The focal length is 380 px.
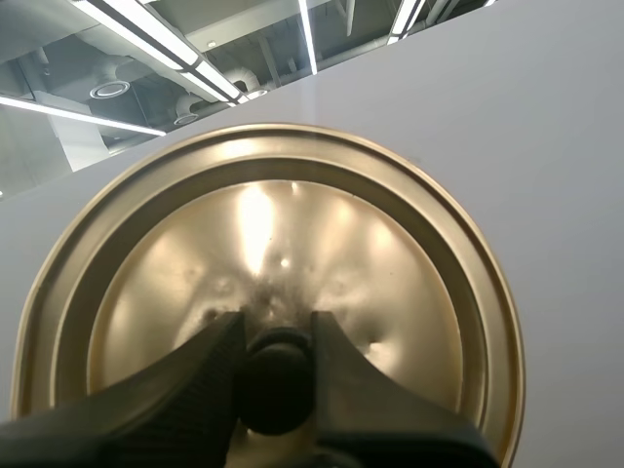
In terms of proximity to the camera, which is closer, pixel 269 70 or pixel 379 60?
pixel 379 60

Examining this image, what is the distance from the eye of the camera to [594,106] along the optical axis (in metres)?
0.34

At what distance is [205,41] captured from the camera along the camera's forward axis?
169.7 cm

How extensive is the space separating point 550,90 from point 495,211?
0.421 ft

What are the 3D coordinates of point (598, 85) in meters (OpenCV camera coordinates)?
(0.258, -0.132, 0.345)

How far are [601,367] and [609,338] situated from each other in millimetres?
24

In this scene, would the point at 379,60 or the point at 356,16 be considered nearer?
the point at 379,60

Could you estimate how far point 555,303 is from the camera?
0.31m

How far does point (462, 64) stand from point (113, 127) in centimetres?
208.8

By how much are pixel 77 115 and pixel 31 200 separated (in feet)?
5.98

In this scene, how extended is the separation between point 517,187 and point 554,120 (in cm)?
7.4

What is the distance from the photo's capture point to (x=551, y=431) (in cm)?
28.8

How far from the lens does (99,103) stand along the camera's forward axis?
1.92 m

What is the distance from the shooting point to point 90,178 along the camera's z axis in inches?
13.98

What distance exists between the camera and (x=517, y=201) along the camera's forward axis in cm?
33.3

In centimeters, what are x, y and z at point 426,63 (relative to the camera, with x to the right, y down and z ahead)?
(10.5, -15.8, 36.2)

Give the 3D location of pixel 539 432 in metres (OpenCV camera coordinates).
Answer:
(0.170, 0.155, 0.287)

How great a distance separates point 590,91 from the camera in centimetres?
34.5

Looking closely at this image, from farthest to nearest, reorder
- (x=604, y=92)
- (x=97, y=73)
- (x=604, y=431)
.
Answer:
(x=97, y=73), (x=604, y=92), (x=604, y=431)

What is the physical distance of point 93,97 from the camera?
187.7 cm

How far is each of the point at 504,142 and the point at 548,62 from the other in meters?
0.09

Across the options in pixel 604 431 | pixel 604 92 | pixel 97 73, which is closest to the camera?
pixel 604 431

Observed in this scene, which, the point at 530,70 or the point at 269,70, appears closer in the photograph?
the point at 530,70
